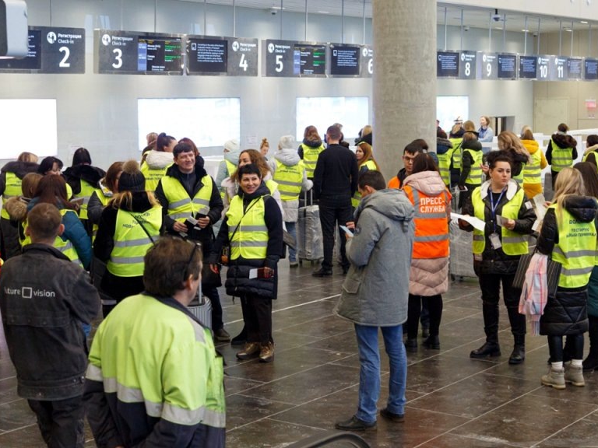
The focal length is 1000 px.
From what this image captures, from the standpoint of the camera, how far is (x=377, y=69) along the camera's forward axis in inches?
470

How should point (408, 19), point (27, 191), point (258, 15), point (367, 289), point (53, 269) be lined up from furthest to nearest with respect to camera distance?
point (258, 15), point (408, 19), point (27, 191), point (367, 289), point (53, 269)

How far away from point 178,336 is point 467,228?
5.10 m

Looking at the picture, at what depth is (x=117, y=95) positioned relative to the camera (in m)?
15.4

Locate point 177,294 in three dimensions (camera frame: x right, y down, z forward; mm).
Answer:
(-412, 238, 3395)

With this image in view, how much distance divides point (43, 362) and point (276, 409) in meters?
2.45

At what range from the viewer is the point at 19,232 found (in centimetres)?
748

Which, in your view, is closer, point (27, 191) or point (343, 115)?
point (27, 191)

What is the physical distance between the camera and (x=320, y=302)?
1050cm

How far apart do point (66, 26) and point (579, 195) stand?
372 inches

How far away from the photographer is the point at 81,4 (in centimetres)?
1448

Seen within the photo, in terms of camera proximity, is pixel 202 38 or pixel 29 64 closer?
pixel 29 64

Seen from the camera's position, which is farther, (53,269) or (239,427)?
(239,427)

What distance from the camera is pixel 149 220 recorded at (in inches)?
278

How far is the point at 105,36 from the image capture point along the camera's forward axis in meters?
13.7

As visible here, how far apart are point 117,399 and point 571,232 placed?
4.39 meters

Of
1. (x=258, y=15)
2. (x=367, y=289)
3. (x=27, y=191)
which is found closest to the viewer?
(x=367, y=289)

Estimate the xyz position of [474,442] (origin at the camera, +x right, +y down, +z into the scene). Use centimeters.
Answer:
(106, 133, 607)

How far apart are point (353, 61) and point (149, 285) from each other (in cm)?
1497

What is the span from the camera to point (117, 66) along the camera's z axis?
1390 centimetres

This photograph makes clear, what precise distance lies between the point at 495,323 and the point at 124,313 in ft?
16.8

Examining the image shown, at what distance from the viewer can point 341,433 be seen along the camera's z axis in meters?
3.81

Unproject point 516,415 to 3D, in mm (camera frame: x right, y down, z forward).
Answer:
(1439, 1269, 6624)
